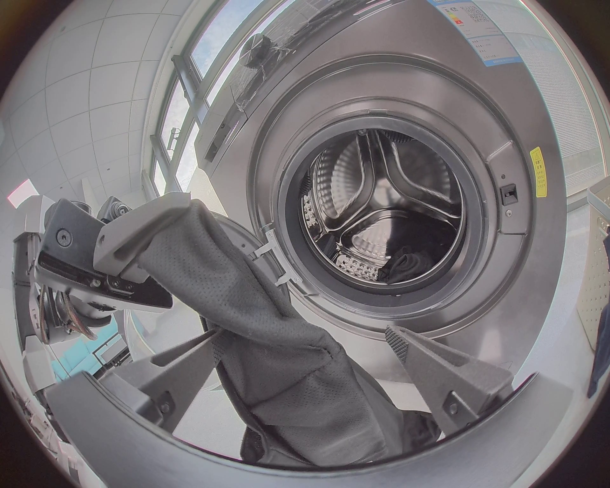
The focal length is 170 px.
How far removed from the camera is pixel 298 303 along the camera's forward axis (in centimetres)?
40.0

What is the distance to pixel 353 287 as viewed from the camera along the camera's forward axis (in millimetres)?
347

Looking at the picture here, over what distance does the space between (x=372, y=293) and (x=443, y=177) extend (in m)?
0.356

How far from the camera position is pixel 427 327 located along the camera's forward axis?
0.764 feet

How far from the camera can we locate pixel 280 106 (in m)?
0.193

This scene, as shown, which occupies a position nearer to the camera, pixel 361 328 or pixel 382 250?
pixel 361 328

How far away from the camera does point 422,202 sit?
38.6 centimetres

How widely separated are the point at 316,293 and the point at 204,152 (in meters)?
0.403

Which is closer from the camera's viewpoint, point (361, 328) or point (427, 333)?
point (427, 333)

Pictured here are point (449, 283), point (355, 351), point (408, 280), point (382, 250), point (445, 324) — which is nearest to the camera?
point (449, 283)

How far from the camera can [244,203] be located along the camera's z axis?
328 mm

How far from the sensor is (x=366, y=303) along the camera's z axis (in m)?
0.293

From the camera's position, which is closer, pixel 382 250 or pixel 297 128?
pixel 297 128

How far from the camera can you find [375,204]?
1.507ft

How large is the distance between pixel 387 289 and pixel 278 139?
1.116 feet

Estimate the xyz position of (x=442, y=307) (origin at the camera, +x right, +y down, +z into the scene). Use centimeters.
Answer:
(21.7, 10.1, 20.5)

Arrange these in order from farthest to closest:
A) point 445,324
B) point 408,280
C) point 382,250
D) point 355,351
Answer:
point 382,250 > point 355,351 > point 408,280 > point 445,324

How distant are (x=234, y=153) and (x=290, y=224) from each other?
17.3cm

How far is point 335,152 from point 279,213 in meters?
0.324

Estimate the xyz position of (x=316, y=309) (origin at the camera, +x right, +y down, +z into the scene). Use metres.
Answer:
(0.027, 0.156, 0.375)

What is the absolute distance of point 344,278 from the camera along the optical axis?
0.360m

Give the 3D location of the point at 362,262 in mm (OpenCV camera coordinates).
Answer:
(200, 67, 562)

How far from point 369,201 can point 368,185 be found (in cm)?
4.8
